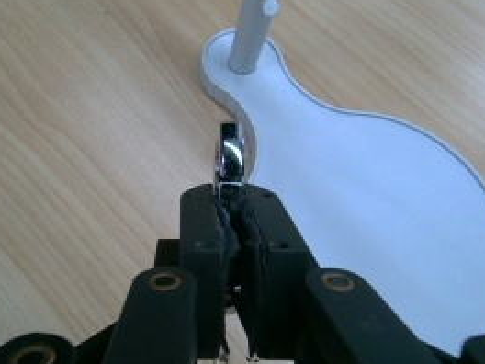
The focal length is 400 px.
Prompt: How far is the surface at 366,63 from me, looking through this camera? Report lengths in inches.
Response: 13 inches

Prompt: Which one is closer up, the white stand near 392,196 or the surface at 265,272?
Response: the surface at 265,272

Prompt: Camera distance of the surface at 412,18? Report lengths in inches.
Response: 14 inches

Prompt: Please identify which of the surface at 194,21 and the surface at 26,327 is nearest the camera.
Response: the surface at 26,327

